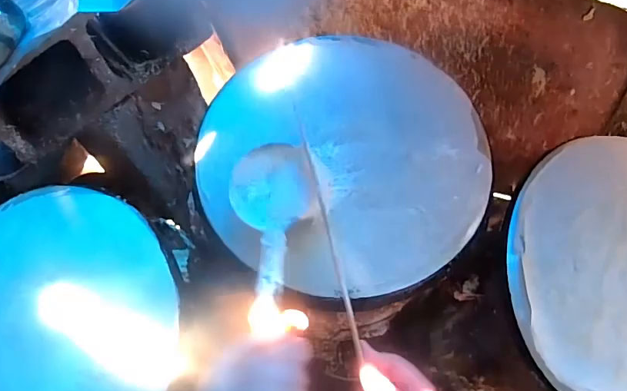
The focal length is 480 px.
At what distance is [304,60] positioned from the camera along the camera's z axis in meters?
0.62

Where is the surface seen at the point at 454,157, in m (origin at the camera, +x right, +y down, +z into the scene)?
(0.173, -0.046, 0.563)

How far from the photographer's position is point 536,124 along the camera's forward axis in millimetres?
922

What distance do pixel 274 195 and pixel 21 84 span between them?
43.5 centimetres

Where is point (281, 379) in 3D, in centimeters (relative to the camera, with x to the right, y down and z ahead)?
(-2.0, 12.9, 31.6)

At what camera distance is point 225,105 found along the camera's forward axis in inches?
24.04

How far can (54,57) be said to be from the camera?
2.021 feet

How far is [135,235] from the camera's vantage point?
0.52 m

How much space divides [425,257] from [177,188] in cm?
54.8

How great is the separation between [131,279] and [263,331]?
0.22 metres

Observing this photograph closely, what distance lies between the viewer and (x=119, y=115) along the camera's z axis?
683 mm

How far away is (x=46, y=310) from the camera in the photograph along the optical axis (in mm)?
487

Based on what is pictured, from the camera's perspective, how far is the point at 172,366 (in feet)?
1.56

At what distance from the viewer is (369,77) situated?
23.73 inches

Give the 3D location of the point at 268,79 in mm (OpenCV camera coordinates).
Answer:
(-58, -154, 615)
